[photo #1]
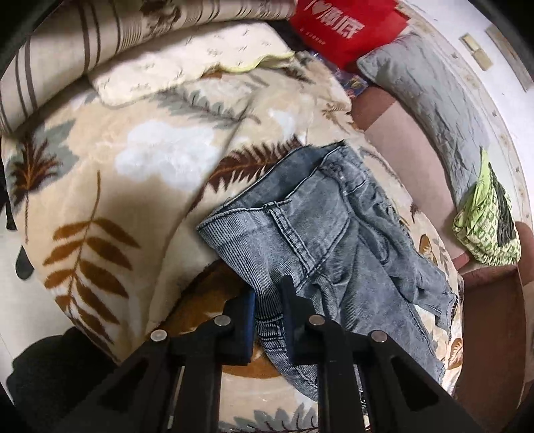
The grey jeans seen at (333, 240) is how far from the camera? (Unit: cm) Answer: Estimated at 18.1 cm.
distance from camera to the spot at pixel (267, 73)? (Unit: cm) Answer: Somewhere near 35.8 cm.
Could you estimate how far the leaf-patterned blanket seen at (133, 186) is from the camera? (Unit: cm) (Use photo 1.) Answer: That's 13.6 cm.
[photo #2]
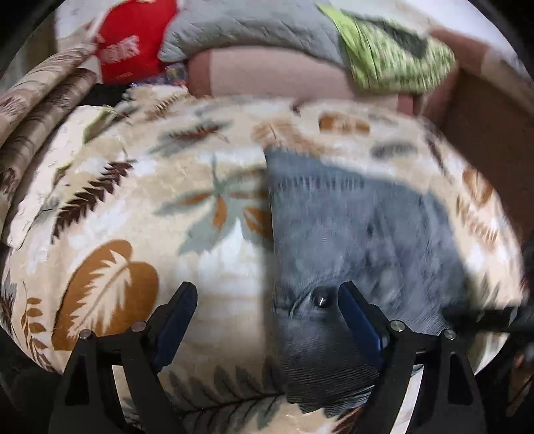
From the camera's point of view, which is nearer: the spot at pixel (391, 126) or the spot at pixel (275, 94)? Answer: It's the spot at pixel (391, 126).
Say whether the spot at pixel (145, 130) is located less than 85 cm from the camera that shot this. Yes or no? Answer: yes
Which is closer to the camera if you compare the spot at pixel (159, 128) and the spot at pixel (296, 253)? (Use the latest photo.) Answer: I'd say the spot at pixel (296, 253).
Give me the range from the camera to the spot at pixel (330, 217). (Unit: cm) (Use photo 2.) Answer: Depth: 15.7 cm.
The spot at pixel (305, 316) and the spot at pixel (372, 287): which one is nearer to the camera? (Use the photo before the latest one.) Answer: The closer one is the spot at pixel (305, 316).
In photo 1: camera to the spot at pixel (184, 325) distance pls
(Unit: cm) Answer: Estimated at 11.8 cm.
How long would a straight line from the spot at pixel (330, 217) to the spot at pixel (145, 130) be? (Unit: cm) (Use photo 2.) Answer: 41.7 cm
